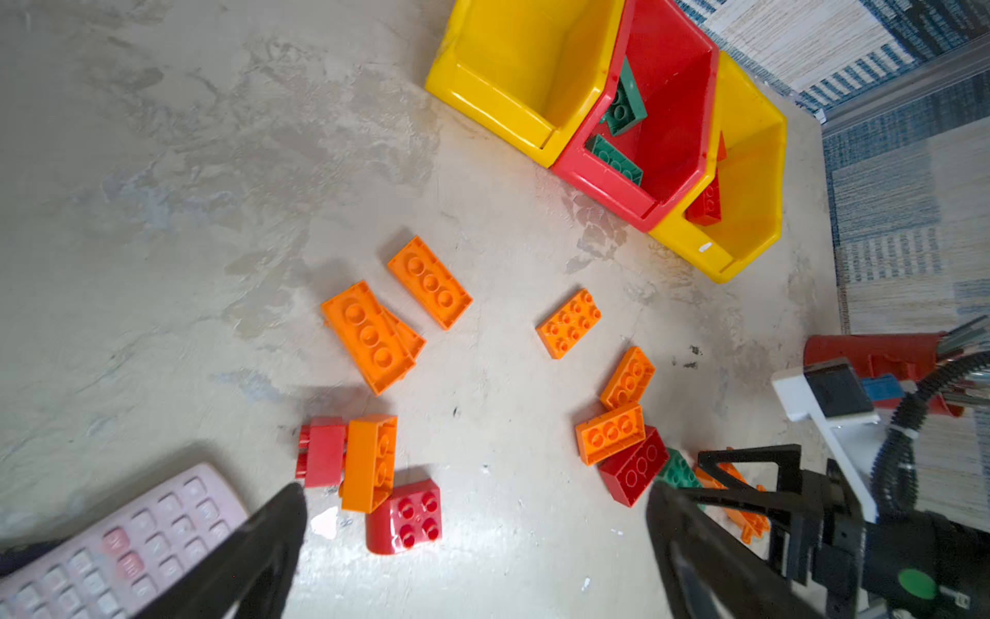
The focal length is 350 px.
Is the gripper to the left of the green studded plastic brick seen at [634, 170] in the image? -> Yes
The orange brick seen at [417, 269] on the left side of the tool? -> Yes
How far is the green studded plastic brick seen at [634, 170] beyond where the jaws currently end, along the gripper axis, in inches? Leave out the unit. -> 11.8
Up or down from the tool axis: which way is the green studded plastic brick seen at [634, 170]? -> up
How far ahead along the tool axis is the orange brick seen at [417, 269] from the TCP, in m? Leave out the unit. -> 0.181
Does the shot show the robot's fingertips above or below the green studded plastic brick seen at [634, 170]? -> Below
